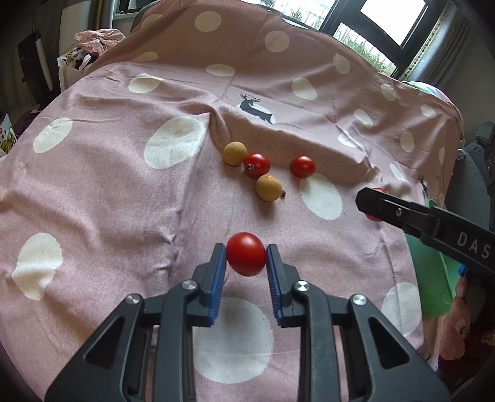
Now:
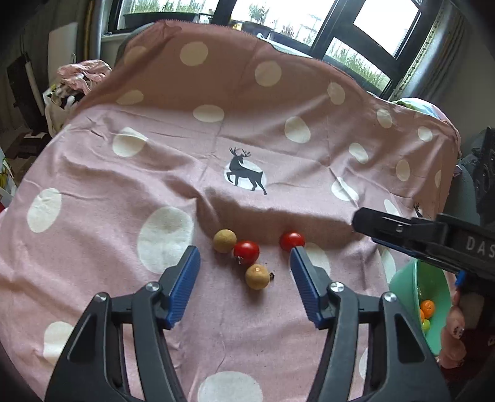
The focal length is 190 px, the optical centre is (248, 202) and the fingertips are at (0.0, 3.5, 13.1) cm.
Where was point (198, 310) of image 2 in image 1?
[201, 215]
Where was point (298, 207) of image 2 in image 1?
[307, 137]
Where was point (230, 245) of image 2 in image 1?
[240, 156]
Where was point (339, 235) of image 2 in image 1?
[348, 172]
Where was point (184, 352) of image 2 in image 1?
[178, 253]
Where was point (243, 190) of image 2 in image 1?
[254, 117]
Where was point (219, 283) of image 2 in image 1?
[227, 193]
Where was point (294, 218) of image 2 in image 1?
[304, 144]
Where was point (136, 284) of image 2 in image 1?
[136, 180]
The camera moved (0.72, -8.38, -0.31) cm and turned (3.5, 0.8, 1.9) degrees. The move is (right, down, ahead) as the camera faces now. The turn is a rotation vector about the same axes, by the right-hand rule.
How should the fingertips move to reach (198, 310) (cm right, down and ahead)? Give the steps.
Same point in image 1: (201, 215)
Lens distortion: too large to triangulate
Depth: about 16.1 cm
Right of the camera: about -4.9 cm
Down from the camera: about 10.7 cm
From the fingertips = (right, down, depth) - fingertips = (-4.9, 10.7, 16.1) - (0.0, 3.5, 13.1) = (-4.9, 7.2, 3.0) cm
Would closing now pinch that exact spot? no
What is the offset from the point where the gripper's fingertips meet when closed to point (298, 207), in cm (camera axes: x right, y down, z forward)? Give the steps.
Same point in image 1: (307, 137)
Lens distortion: too large to triangulate
Depth: about 24.7 cm
Right of the camera = (x - centre x) * depth / focal length = (298 - 248) * 24.7 / 190 = 6.5 cm
Down from the camera = (y - centre y) * depth / focal length = (207 - 202) * 24.7 / 190 = 0.7 cm
From the fingertips = (right, down, depth) - fingertips = (6.5, 0.7, 24.7) - (0.0, 3.5, 13.1) = (6.5, -2.8, 11.6) cm
Would closing now pinch that exact spot? no
